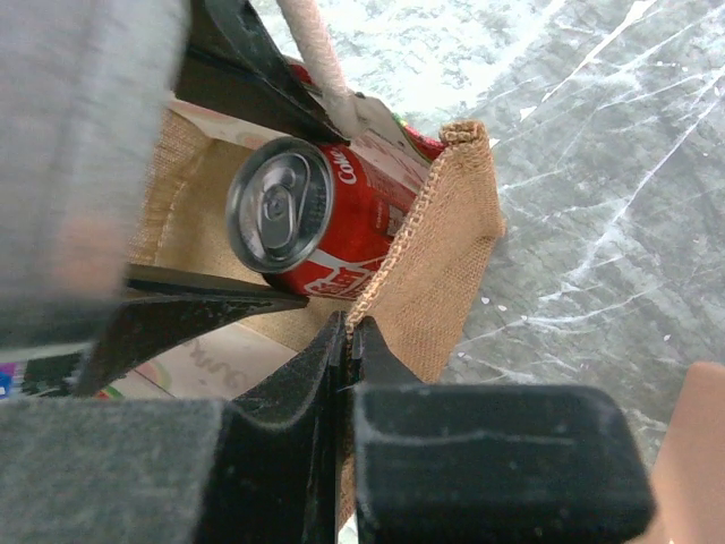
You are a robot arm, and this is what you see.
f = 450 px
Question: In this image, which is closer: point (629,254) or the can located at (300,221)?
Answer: the can located at (300,221)

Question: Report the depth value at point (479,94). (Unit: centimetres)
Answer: 27.8 cm

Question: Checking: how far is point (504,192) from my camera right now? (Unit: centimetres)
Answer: 26.9 cm

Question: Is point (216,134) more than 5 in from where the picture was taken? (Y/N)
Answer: Y

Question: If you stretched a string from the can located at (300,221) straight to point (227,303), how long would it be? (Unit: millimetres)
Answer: 40 mm

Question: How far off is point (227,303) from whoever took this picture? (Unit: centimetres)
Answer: 14.7 cm

